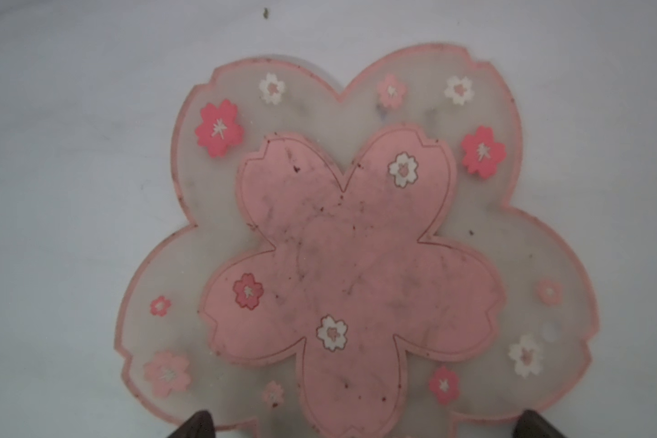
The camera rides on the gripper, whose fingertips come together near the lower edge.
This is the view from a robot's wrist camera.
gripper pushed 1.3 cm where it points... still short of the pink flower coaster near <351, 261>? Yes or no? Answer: yes
